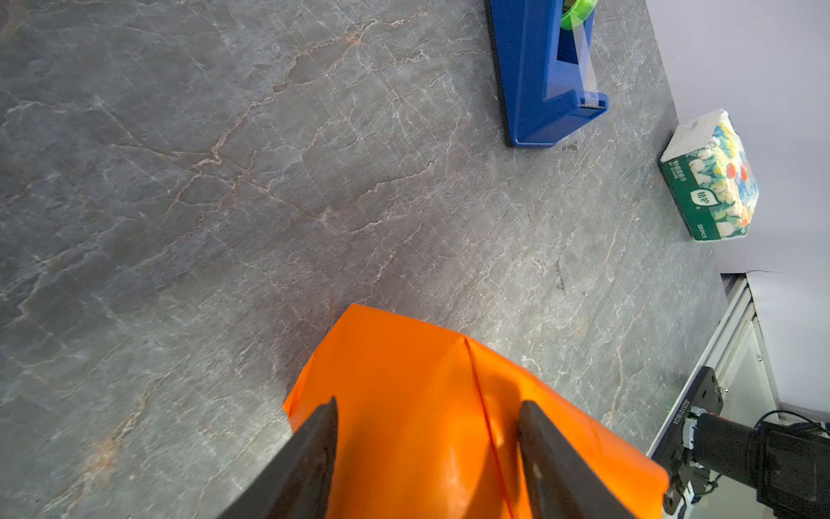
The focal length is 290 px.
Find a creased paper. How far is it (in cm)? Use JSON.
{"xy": [404, 368], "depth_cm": 9.6}
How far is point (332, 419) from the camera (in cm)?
8.3
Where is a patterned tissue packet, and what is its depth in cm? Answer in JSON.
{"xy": [709, 180], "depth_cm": 37.7}
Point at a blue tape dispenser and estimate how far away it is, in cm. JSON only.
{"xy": [544, 76], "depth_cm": 23.5}
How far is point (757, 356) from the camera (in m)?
0.53
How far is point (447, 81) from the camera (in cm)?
24.8
